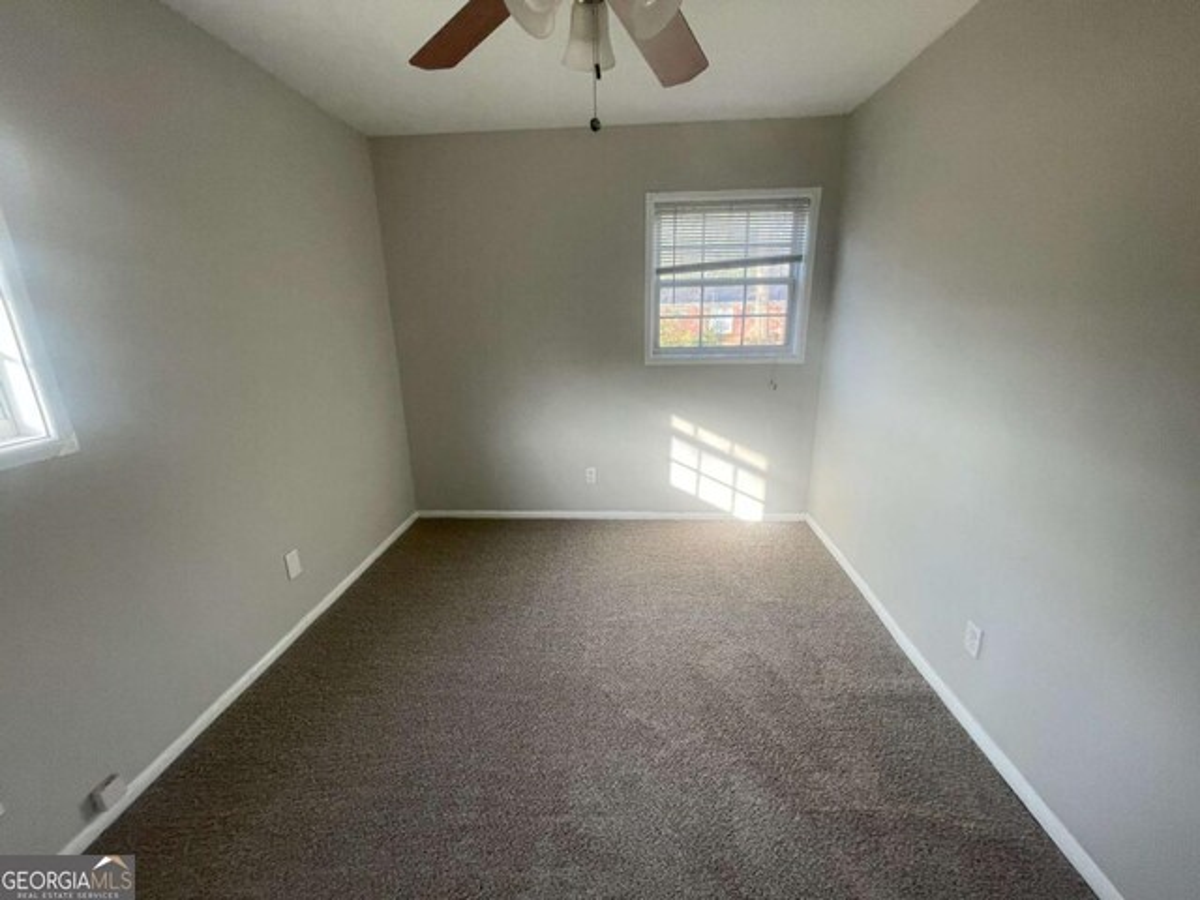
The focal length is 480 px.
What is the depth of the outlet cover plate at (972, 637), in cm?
168.4
